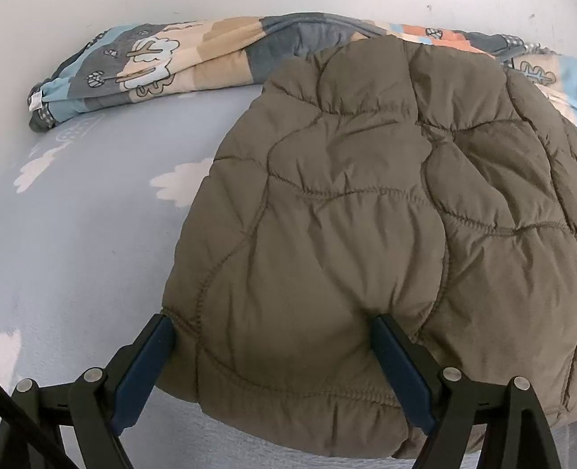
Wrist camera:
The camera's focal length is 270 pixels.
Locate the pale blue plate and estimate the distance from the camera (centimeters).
not in this picture
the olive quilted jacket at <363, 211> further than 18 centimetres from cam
no
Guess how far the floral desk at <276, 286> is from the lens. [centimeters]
no floral desk visible
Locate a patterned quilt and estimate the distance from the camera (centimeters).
<168, 60>, 41.7 centimetres
